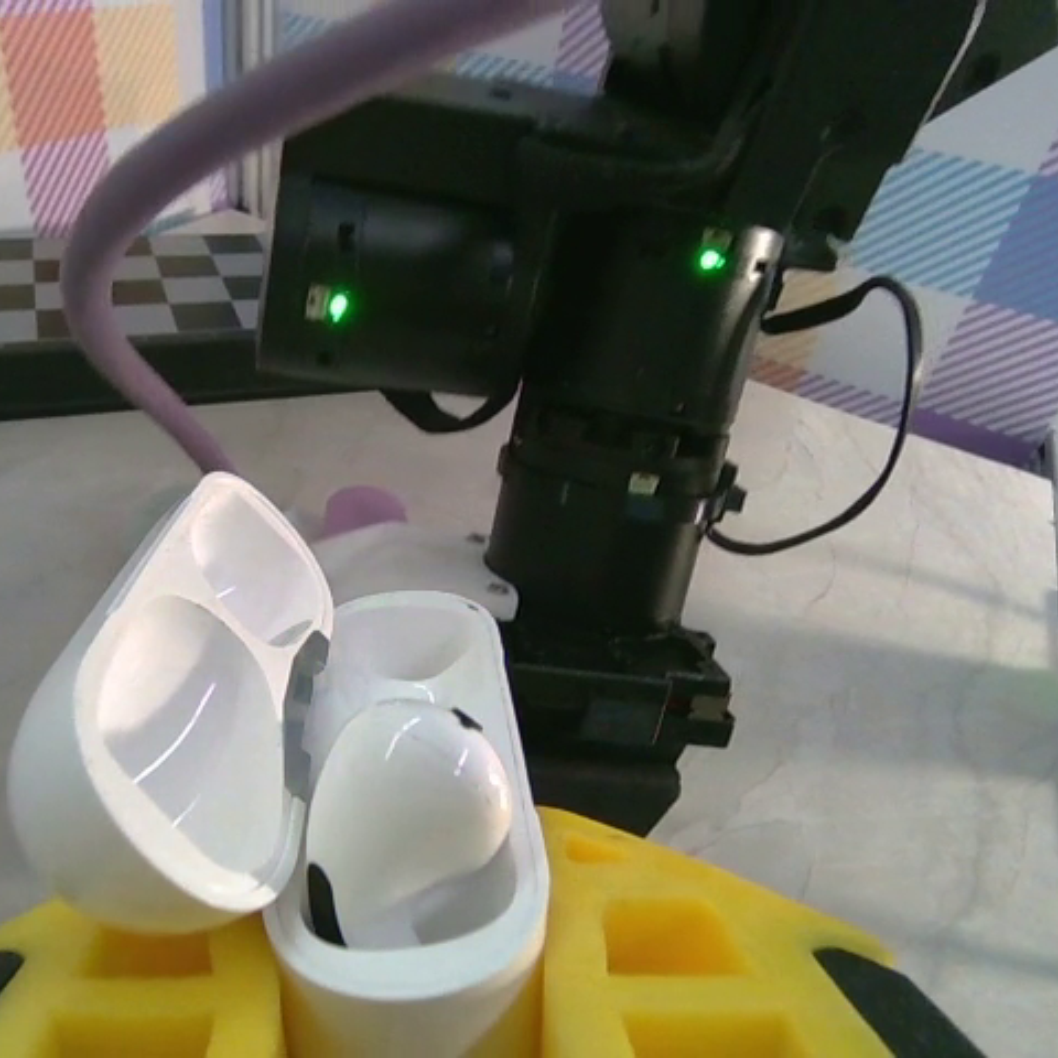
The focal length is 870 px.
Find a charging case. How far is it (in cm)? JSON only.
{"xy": [188, 715], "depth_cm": 6.5}
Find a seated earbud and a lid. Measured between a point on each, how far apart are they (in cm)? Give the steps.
Seated earbud: pixel (413, 799), depth ≈ 5.9 cm
Lid: pixel (208, 649), depth ≈ 7.1 cm
Offset across the image ≈ 1.9 cm
Depth offset = 7.1 − 5.9 = 1.2 cm
Distance = √(offset across the image² + depth offset²) = √(1.9² + 1.2²) = 2.2 cm
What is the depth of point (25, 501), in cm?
44.3
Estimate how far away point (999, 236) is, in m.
0.60
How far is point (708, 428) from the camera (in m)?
0.21
